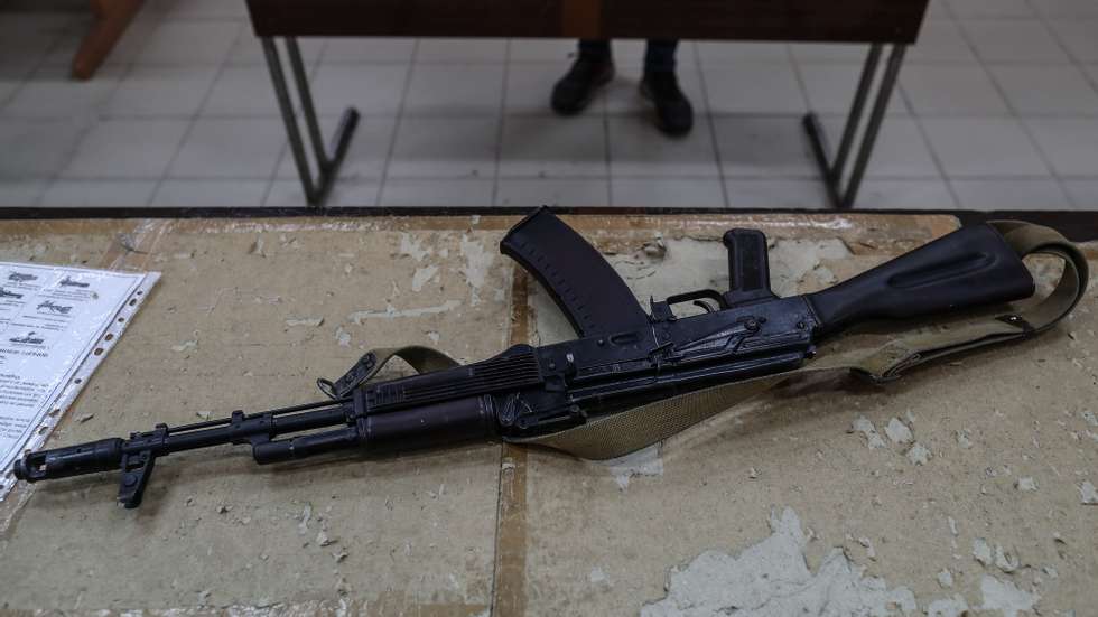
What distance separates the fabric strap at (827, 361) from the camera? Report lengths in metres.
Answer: Depth: 0.88 m.
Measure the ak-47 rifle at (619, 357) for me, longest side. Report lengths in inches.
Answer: Probably 38 in.
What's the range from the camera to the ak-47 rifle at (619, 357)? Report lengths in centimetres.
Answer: 85 cm.
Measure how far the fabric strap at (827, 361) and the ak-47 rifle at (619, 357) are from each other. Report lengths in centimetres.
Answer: Straight line: 19 cm.
